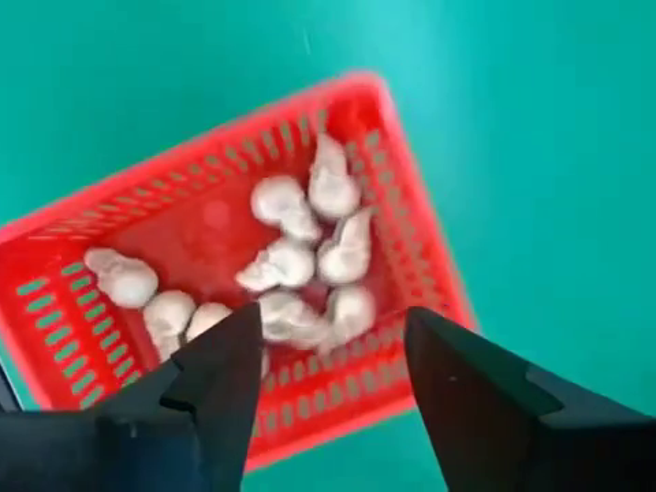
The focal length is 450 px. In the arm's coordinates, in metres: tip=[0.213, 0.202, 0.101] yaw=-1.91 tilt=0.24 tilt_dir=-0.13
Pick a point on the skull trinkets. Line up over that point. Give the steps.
Skull trinkets: pixel (289, 263)
Spot straight below the gripper: (332, 275)
Gap right in the picture ≈ -0.017 m
Gap up in the picture ≈ 0.005 m
Picture right, in the arm's axes = (cos(yaw), sin(yaw)) = (cos(-1.91), sin(-1.91)) = (-0.333, -0.943)
Picture up, in the arm's axes = (-sin(yaw), cos(yaw)) = (0.943, -0.333)
Move = gap right × picture right + gap up × picture up = -0.017 × (-0.333, -0.943) + 0.005 × (0.943, -0.333) = (0.010, 0.014) m
New position = tip + move = (0.213, 0.202) + (0.010, 0.014) = (0.223, 0.216) m
Length of the move = √(0.010² + 0.014²) = 0.017 m
Lined up before the move (within 0.02 m)? 0.017 < 0.02, so yes
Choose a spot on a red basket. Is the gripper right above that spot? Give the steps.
Red basket: pixel (182, 164)
Spot straight below the gripper: (332, 275)
Gap right in the picture ≈ -0.047 m
Gap up in the picture ≈ 0.040 m
Picture right, in the arm's axes = (cos(yaw), sin(yaw)) = (cos(-1.91), sin(-1.91)) = (-0.333, -0.943)
Picture up, in the arm's axes = (-sin(yaw), cos(yaw)) = (0.943, -0.333)
Move = gap right × picture right + gap up × picture up = -0.047 × (-0.333, -0.943) + 0.040 × (0.943, -0.333) = (0.053, 0.031) m
New position = tip + move = (0.213, 0.202) + (0.053, 0.031) = (0.266, 0.233) m
Length of the move = √(0.053² + 0.031²) = 0.061 m
Lined up (within 0.02 m)? 0.061 ≥ 0.02, so no
